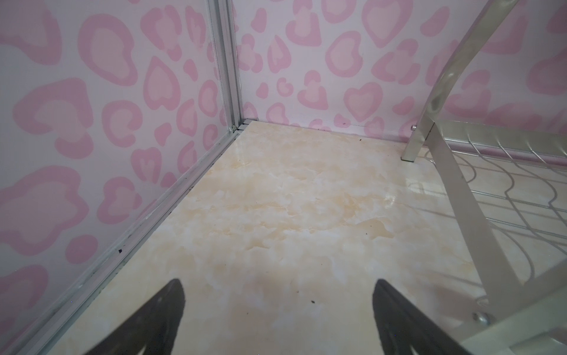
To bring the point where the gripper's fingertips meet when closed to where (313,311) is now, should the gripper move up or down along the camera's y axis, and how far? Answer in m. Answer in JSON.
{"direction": "down", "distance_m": 0.065}

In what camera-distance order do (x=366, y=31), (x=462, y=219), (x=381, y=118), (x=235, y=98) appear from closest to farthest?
(x=462, y=219)
(x=366, y=31)
(x=381, y=118)
(x=235, y=98)

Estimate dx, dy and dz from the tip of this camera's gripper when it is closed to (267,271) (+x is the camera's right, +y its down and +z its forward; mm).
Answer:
(-8, 43, 118)

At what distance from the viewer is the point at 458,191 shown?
0.210 m

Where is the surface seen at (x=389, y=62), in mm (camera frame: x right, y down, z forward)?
(208, -196, 361)

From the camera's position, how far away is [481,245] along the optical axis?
165 mm

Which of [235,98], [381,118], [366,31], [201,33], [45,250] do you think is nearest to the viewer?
[45,250]

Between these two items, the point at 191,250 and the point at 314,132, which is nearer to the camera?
the point at 191,250

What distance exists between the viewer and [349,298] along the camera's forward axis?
19.1 cm

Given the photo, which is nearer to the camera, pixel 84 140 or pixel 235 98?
pixel 84 140

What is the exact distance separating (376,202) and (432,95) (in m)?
0.162

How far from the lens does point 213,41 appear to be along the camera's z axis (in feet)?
1.327

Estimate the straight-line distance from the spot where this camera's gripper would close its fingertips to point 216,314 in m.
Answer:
0.124

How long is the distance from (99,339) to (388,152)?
45.0cm

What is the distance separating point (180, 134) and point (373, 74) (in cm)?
38.2

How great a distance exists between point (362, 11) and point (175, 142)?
38.9 cm

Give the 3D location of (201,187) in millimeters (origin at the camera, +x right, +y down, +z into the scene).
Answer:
(-114, 15, 307)

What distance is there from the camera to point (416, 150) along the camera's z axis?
13.05 inches

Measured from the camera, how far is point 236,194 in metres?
0.296

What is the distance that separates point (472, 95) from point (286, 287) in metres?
0.439

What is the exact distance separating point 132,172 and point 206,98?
0.204 m

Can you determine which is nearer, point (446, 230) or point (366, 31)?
point (446, 230)

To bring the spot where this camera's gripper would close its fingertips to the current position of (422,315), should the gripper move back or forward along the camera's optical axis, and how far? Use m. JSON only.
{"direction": "back", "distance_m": 0.026}

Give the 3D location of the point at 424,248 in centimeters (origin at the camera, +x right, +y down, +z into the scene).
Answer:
(17.1, 7.6, 22.7)

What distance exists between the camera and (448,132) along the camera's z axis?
1.011ft

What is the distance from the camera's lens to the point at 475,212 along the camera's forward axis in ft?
0.587

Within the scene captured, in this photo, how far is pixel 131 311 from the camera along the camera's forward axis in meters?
0.184
